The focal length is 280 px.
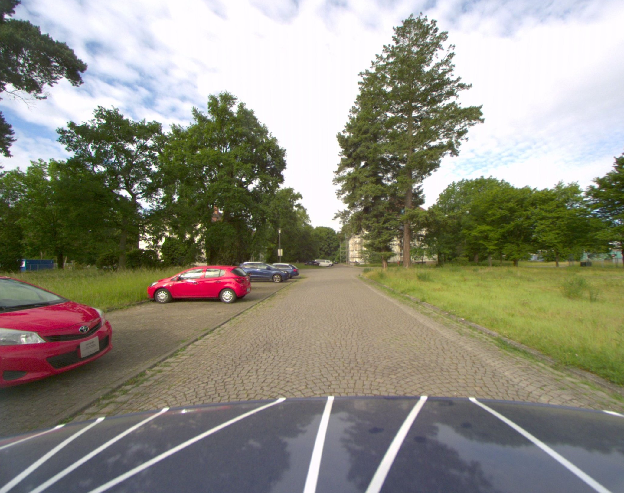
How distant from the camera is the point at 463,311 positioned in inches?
295

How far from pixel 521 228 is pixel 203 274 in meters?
41.0

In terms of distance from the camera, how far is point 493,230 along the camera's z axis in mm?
35389

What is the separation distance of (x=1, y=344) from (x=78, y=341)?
2.33ft

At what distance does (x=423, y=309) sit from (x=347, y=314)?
288cm

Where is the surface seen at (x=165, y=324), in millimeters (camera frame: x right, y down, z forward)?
(-4109, 2221, 8057)

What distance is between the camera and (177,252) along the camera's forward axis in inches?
2228

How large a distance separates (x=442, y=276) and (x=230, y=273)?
47.7 ft

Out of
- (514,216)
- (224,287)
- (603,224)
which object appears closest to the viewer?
(224,287)

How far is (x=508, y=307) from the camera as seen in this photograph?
818 centimetres

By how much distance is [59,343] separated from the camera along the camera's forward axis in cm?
387

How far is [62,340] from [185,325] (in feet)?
13.3

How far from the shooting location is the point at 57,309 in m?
4.78

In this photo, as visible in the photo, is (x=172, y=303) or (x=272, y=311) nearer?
(x=272, y=311)

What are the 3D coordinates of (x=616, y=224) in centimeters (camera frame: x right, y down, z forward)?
(2877, -204, 2400)

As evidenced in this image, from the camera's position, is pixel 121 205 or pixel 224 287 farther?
pixel 121 205

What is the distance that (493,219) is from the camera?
34.0 metres

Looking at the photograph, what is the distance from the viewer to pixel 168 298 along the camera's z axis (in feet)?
36.0

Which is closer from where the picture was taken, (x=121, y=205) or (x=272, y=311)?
(x=272, y=311)

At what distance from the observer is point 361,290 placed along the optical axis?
49.9 ft

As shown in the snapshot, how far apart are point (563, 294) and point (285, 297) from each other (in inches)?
441

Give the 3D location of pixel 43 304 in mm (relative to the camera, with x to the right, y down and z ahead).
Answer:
(-4291, 940, 4733)

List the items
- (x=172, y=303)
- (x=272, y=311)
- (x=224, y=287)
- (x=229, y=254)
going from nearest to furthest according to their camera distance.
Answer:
(x=272, y=311)
(x=224, y=287)
(x=172, y=303)
(x=229, y=254)
